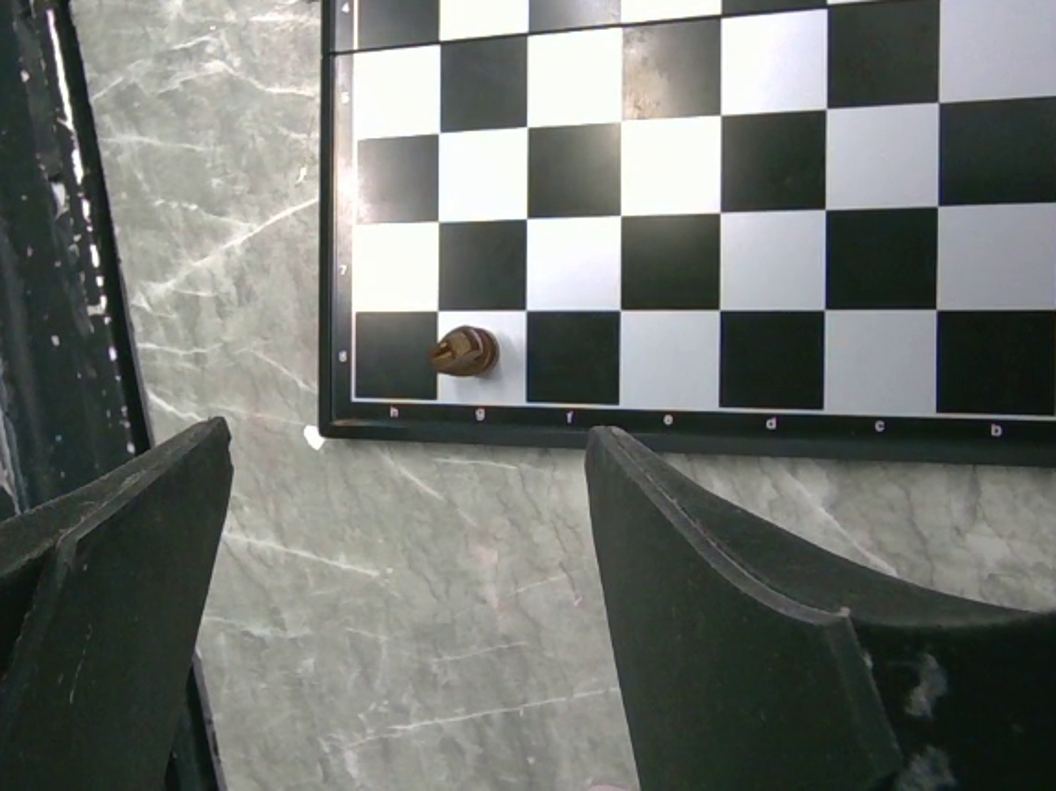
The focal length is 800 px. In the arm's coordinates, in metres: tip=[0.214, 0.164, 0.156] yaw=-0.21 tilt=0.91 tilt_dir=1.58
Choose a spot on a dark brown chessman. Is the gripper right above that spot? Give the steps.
Dark brown chessman: pixel (467, 353)
Where the gripper would land: (524, 401)
Error right in the picture ~ -0.012 m
Error up in the picture ~ 0.017 m
Picture right, in the arm's axes = (cos(yaw), sin(yaw)) = (cos(-0.21), sin(-0.21)) = (0.978, -0.208)
Picture up, in the arm's axes = (-sin(yaw), cos(yaw)) = (0.208, 0.978)
Move = error right * picture right + error up * picture up = -0.012 * (0.978, -0.208) + 0.017 * (0.208, 0.978) = (-0.008, 0.019) m
New position = tip + move = (0.214, 0.164) + (-0.008, 0.019) = (0.206, 0.183) m
Length of the move = sqrt((-0.008)**2 + 0.019**2) = 0.021 m
Lined up (within 0.02 m)? 0.021 >= 0.02, so no
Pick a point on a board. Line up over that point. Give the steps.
Board: pixel (754, 150)
Where the gripper would land: (524, 401)
Error right in the picture ~ 0.076 m
Error up in the picture ~ 0.082 m
Picture right, in the arm's axes = (cos(yaw), sin(yaw)) = (cos(-0.21), sin(-0.21)) = (0.978, -0.208)
Picture up, in the arm's axes = (-sin(yaw), cos(yaw)) = (0.208, 0.978)
Move = error right * picture right + error up * picture up = 0.076 * (0.978, -0.208) + 0.082 * (0.208, 0.978) = (0.091, 0.064) m
New position = tip + move = (0.214, 0.164) + (0.091, 0.064) = (0.305, 0.228) m
Length of the move = sqrt(0.091**2 + 0.064**2) = 0.111 m
Lined up before moving (within 0.02 m)? 0.111 >= 0.02, so no
